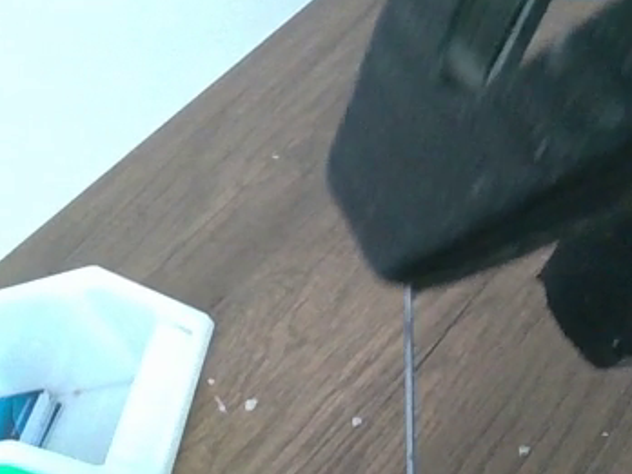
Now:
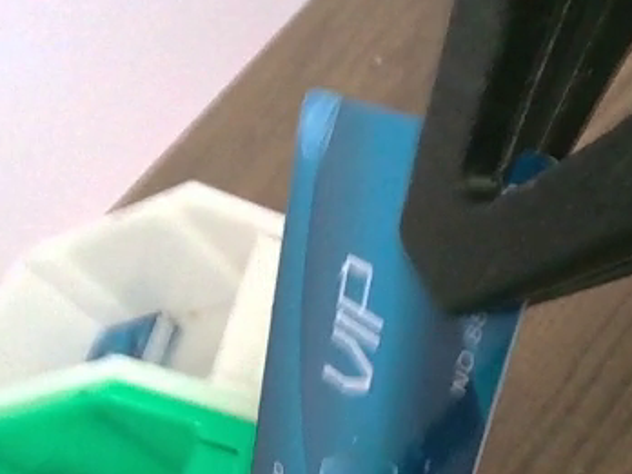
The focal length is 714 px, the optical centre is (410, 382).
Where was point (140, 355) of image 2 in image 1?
[20, 433]
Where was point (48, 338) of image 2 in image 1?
out of view
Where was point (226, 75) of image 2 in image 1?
[118, 151]
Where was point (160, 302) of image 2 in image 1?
[43, 379]
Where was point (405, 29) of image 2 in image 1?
[302, 132]
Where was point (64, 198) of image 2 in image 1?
out of view
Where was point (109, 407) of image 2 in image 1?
out of view
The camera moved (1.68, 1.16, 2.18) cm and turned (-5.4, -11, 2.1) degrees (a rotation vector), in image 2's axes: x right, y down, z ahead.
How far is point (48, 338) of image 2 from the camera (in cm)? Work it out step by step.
Match in image 1: out of view, so can't triangulate
Depth by eye ~ 41.8 cm
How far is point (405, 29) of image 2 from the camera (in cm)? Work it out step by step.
Match in image 1: (302, 132)
Lens distortion: small
Without the rotation = (302, 132) rotated by (5.4, 11, -2.1) degrees = (428, 59)
Parallax in y = 59 - 29 = 30 px
Pixels from centre = 59 - 382 = -323 px
Depth = (focal length * move down - pixels from centre * move ahead) / parallax = (714 * 1.16 - (-323) * 2.18) / 30 = (828.24 - (-704.14)) / 30 = 1532.38 / 30 = 51.1 cm
